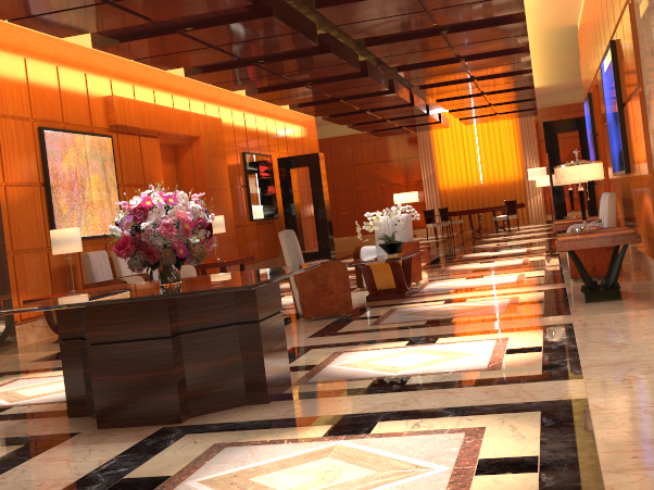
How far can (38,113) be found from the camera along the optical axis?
1192 cm

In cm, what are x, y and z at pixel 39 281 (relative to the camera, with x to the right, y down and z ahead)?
(-346, 44, 1154)

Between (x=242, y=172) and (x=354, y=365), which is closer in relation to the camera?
(x=354, y=365)

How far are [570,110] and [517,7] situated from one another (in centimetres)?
2083

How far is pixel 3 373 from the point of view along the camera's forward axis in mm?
8661

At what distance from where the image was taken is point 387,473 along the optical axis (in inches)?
155

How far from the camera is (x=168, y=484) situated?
13.6 feet

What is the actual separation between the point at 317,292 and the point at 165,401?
14.9ft

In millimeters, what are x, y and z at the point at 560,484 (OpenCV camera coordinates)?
(842, 864, 3522)

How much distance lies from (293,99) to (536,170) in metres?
4.73

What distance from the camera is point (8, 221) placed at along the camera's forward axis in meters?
11.0

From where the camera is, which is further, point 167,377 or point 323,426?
point 167,377

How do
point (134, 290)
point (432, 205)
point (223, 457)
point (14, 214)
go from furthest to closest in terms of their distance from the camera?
1. point (432, 205)
2. point (14, 214)
3. point (134, 290)
4. point (223, 457)

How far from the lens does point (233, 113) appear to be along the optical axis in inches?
772

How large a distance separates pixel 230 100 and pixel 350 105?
252cm

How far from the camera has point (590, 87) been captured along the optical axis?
1633 cm

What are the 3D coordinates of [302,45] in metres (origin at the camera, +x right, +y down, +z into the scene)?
(-0.32, -2.57, 12.32)

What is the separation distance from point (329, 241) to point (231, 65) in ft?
28.4

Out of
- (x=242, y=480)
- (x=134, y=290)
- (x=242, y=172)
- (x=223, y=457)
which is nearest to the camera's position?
(x=242, y=480)

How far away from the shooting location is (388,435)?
15.0 feet

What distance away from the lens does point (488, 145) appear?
3213cm

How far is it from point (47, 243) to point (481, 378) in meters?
7.54

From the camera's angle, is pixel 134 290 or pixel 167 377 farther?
pixel 134 290
